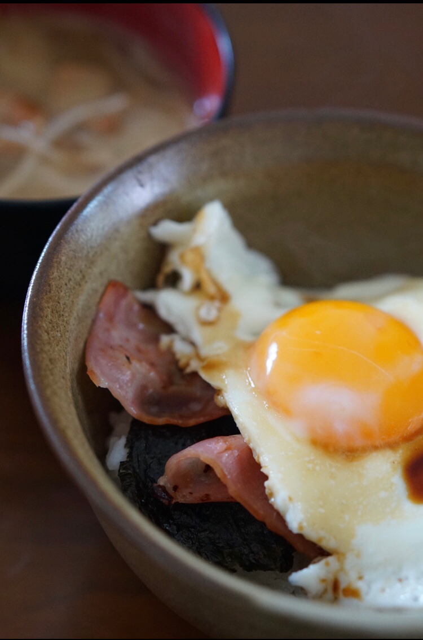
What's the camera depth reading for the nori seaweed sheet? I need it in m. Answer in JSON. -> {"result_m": 0.25}
